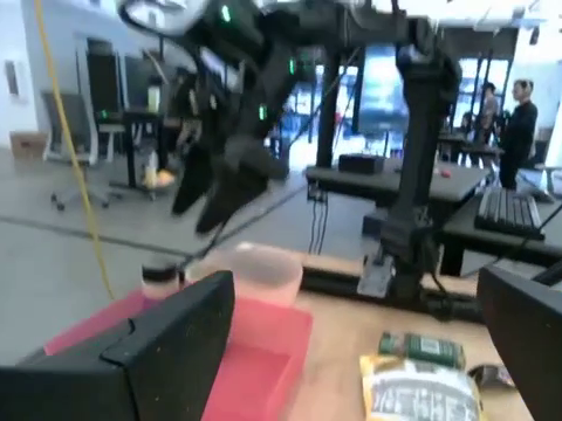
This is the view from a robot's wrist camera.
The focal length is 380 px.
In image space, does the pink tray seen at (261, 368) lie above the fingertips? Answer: No.
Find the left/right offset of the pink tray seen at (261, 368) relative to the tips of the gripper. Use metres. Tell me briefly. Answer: It comes to 0.084m left.
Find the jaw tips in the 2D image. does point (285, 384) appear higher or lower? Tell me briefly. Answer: In the 2D image, point (285, 384) appears lower than the jaw tips.
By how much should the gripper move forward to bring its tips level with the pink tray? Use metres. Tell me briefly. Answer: Looks like 0.293m.
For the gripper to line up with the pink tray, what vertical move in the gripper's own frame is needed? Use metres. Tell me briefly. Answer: I'd say 0.298m down.
